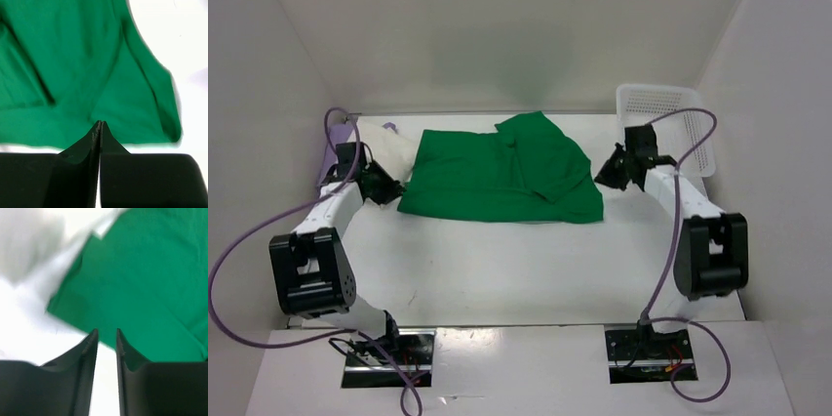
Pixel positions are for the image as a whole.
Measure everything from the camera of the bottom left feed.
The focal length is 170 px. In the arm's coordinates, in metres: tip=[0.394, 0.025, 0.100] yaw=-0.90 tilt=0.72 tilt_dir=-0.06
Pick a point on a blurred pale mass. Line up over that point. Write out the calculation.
Blurred pale mass: at (12, 245)
Going straight down, the gripper lands at: (73, 303)
Offset right in the picture ≈ -0.057 m
Offset up in the picture ≈ 0.071 m
Picture right, in the arm's axes = (cos(yaw), sin(yaw)) = (cos(-0.90), sin(-0.90)) = (0.622, -0.783)
Picture up, in the arm's axes = (-sin(yaw), cos(yaw)) = (0.783, 0.622)
Move = offset right · picture right + offset up · picture up = -0.057 · (0.622, -0.783) + 0.071 · (0.783, 0.622) = (0.020, 0.089) m
Goal = tip + move = (0.394, 0.025) + (0.020, 0.089) = (0.414, 0.114) m
Distance to move = √(0.020² + 0.089²) = 0.091 m
Lined up before moving (within 0.02 m)? 0.091 ≥ 0.02, so no
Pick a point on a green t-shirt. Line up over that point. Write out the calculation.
Green t-shirt: at (161, 280)
Going straight down, the gripper lands at: (73, 303)
Offset right in the picture ≈ 0.148 m
Offset up in the picture ≈ 0.017 m
Picture right, in the arm's axes = (cos(yaw), sin(yaw)) = (cos(-0.90), sin(-0.90)) = (0.622, -0.783)
Picture up, in the arm's axes = (-sin(yaw), cos(yaw)) = (0.783, 0.622)
Move = offset right · picture right + offset up · picture up = 0.148 · (0.622, -0.783) + 0.017 · (0.783, 0.622) = (0.105, -0.105) m
Goal = tip + move = (0.394, 0.025) + (0.105, -0.105) = (0.499, -0.080) m
Distance to move = √(0.105² + (-0.105)²) = 0.148 m
Lined up before moving (within 0.02 m)? 0.148 ≥ 0.02, so no
